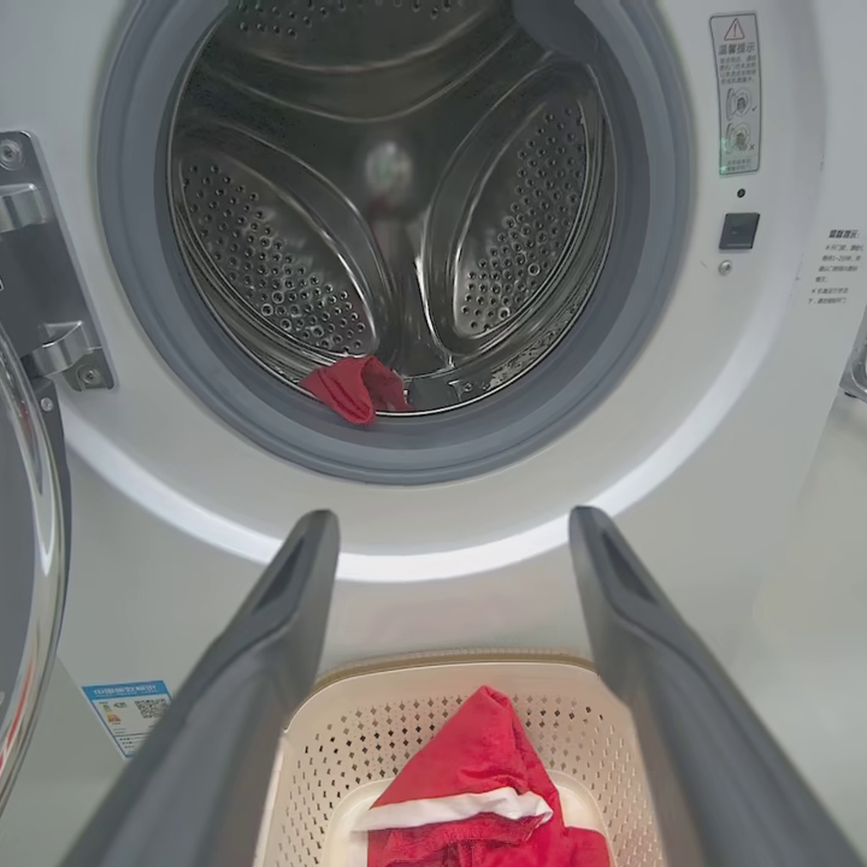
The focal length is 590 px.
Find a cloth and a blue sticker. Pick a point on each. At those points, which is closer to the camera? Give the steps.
Cloth: at (355, 383), depth ≈ 40.4 cm
Blue sticker: at (125, 702), depth ≈ 48.4 cm
Comparison: 40.4 < 48.4
Answer: cloth
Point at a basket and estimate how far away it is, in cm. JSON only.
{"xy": [366, 720], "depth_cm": 49.0}
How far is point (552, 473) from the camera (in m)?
0.425
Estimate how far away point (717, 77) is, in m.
0.296
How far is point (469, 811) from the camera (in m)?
0.428
